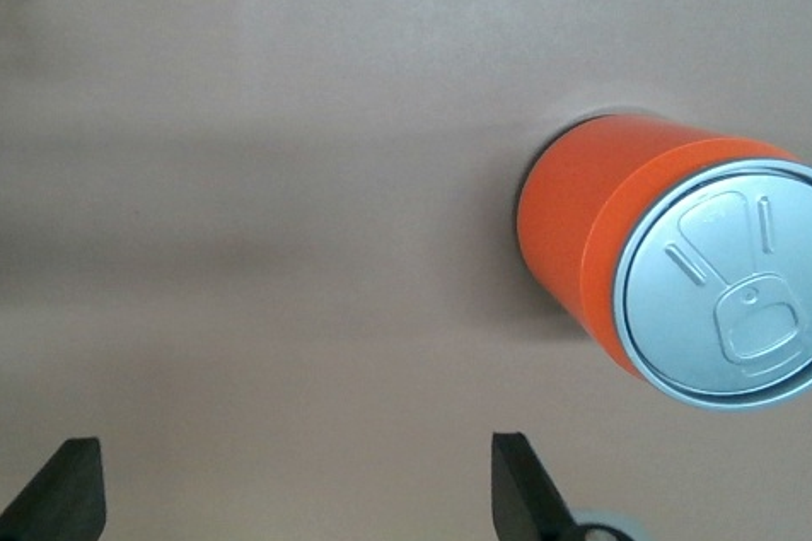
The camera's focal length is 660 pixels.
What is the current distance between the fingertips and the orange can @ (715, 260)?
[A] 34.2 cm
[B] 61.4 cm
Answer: [A] 34.2 cm
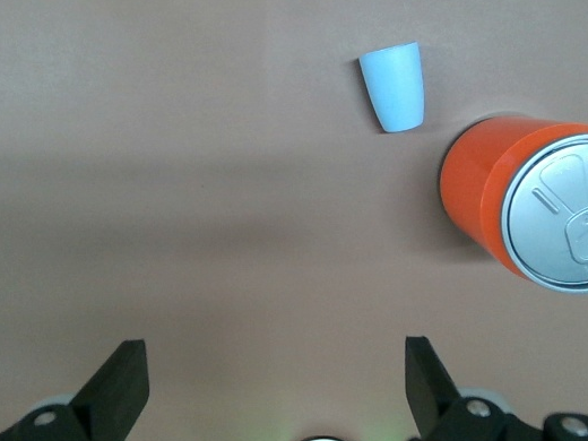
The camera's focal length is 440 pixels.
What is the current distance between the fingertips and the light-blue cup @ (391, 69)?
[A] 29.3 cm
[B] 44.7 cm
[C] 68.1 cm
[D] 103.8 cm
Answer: [B] 44.7 cm
